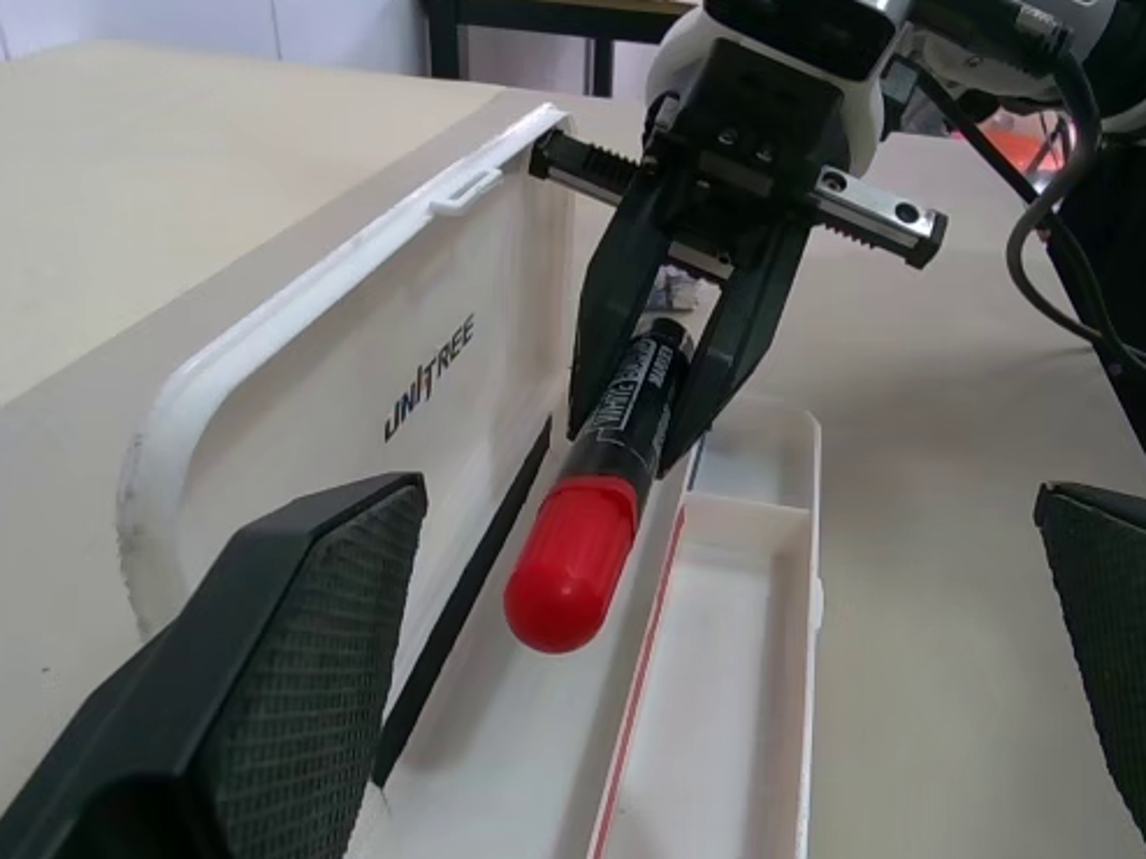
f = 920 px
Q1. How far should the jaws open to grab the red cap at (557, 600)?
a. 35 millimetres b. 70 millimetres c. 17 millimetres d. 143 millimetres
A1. c. 17 millimetres

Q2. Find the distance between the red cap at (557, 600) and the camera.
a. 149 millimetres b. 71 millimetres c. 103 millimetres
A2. a. 149 millimetres

